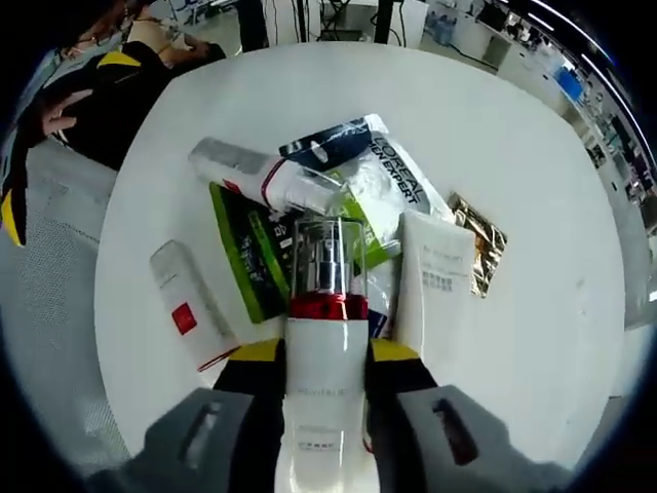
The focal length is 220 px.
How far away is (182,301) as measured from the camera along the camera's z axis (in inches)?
3.94

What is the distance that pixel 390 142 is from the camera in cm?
16.3

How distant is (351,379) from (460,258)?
0.099 m

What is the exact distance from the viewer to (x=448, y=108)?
0.612 ft

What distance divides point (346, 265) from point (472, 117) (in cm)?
25.1

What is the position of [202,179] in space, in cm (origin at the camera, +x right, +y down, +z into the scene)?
(-10.6, -5.7, 15.6)

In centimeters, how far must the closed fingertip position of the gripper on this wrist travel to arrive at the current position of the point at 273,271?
6.0

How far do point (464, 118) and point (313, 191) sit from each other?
0.216 m

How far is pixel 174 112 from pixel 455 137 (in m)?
0.342

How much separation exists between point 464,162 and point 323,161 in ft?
0.433

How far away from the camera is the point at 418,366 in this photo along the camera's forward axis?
7.5 centimetres

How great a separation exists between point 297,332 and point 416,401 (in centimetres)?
5.7

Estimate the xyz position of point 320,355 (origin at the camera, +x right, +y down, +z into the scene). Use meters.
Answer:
(-0.003, 0.047, 0.085)

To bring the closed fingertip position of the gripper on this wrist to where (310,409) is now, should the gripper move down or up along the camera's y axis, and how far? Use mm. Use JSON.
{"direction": "down", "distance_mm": 19}

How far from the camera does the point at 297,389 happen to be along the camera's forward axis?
8.1 centimetres

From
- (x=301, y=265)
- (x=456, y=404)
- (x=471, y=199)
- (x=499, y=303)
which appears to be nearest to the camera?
(x=456, y=404)

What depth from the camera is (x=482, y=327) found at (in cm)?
12.1

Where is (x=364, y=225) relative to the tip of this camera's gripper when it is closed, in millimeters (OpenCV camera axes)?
(13, -69, 11)

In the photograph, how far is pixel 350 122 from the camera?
168 millimetres

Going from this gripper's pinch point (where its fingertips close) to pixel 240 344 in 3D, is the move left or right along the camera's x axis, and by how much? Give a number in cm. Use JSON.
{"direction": "left", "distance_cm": 6.7}

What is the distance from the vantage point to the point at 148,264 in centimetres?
13.5

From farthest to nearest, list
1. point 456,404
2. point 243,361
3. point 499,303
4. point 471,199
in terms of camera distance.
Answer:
point 471,199, point 499,303, point 243,361, point 456,404

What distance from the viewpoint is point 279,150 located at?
0.520 ft

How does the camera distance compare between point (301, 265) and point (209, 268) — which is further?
point (209, 268)

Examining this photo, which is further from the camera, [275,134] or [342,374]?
[275,134]

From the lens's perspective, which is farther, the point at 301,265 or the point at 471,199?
the point at 471,199

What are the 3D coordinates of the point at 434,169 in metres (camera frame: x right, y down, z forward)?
(0.090, -0.064, 0.158)
